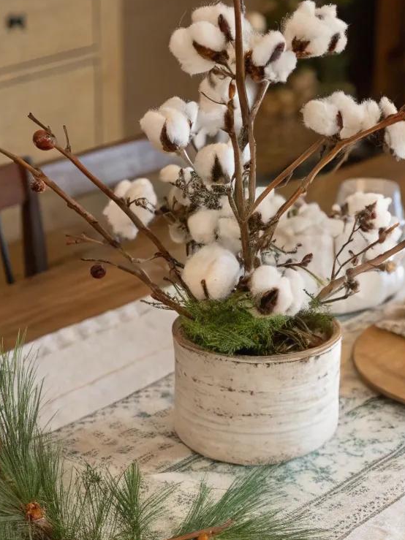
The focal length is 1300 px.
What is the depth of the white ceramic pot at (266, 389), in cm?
116.4
